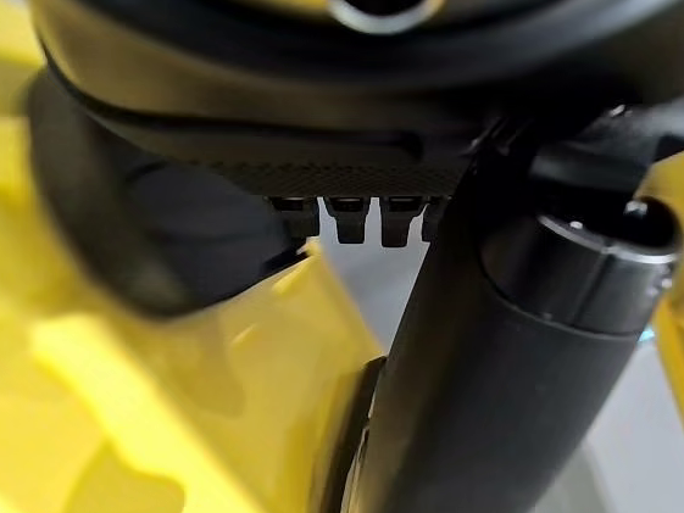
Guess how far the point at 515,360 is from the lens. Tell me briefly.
Close to 6.1 centimetres.
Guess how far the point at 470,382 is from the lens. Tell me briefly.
Close to 6.6 centimetres.
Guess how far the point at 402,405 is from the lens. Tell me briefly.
Close to 7.9 centimetres.
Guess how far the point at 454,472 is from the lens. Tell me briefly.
Close to 7.5 centimetres.
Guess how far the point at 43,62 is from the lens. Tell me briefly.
Close to 27.3 centimetres.
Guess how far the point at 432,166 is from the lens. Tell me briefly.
Close to 7.1 centimetres.
